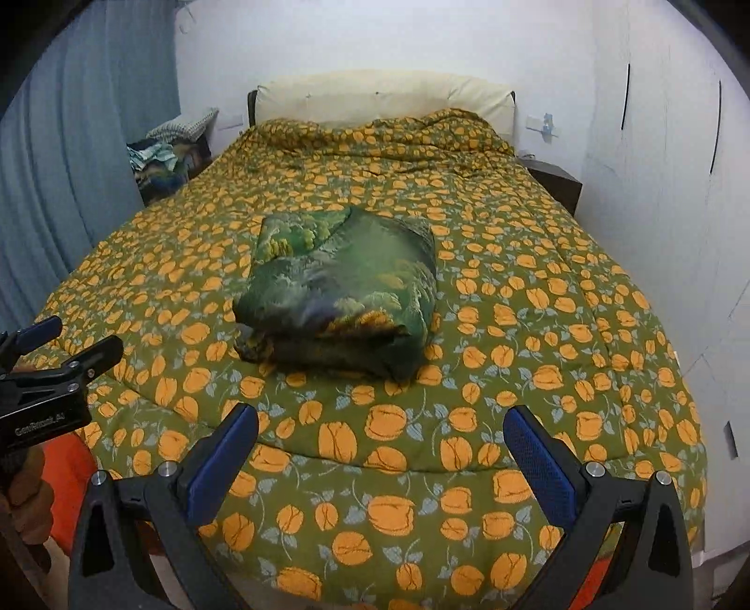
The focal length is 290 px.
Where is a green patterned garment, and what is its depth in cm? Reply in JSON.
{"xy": [342, 289], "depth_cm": 31.0}
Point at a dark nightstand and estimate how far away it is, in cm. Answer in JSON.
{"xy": [561, 185], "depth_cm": 131.9}
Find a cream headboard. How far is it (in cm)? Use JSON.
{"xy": [350, 98], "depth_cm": 129.3}
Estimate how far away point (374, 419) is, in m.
0.334
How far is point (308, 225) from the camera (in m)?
0.406
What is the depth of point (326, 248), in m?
0.361
